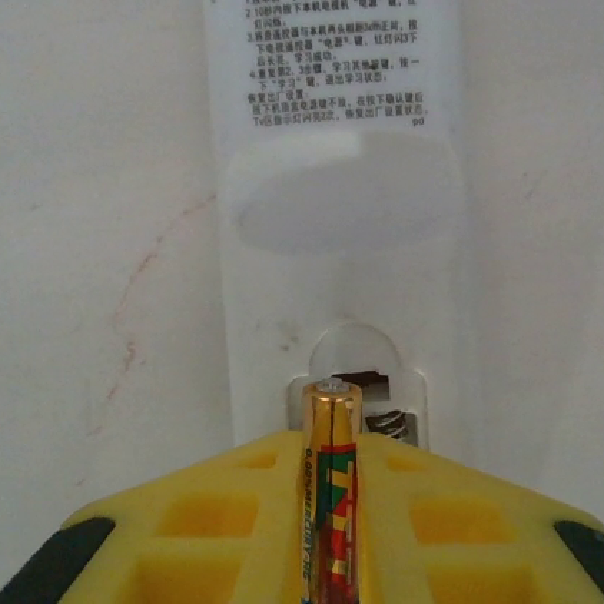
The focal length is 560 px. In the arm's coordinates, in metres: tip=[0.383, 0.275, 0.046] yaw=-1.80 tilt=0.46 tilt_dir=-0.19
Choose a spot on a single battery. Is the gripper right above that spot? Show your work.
Single battery: pixel (331, 483)
Going straight down, the gripper lands at: (332, 461)
Gap right in the picture ≈ 0.000 m
Gap up in the picture ≈ -0.001 m
Picture right, in the arm's axes = (cos(yaw), sin(yaw)) = (cos(-1.80), sin(-1.80)) = (-0.227, -0.974)
Picture up, in the arm's axes = (-sin(yaw), cos(yaw)) = (0.974, -0.227)
Move = gap right · picture right + gap up · picture up = 0.000 · (-0.227, -0.974) + (-0.001) · (0.974, -0.227) = (-0.001, 0.000) m
Goal = tip + move = (0.383, 0.275) + (-0.001, 0.000) = (0.382, 0.275) m
Length of the move = √((-0.001)² + 0.000²) = 0.001 m
Lined up (within 0.02 m)? 0.001 < 0.02, so yes
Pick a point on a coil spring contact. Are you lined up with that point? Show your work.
Coil spring contact: pixel (392, 421)
Going straight down, the gripper lands at: (332, 461)
Gap right in the picture ≈ 0.011 m
Gap up in the picture ≈ 0.005 m
Picture right, in the arm's axes = (cos(yaw), sin(yaw)) = (cos(-1.80), sin(-1.80)) = (-0.227, -0.974)
Picture up, in the arm's axes = (-sin(yaw), cos(yaw)) = (0.974, -0.227)
Move = gap right · picture right + gap up · picture up = 0.011 · (-0.227, -0.974) + 0.005 · (0.974, -0.227) = (0.002, -0.012) m
Goal = tip + move = (0.383, 0.275) + (0.002, -0.012) = (0.385, 0.263) m
Length of the move = √(0.002² + (-0.012)²) = 0.012 m
Lined up (within 0.02 m)? 0.012 < 0.02, so yes
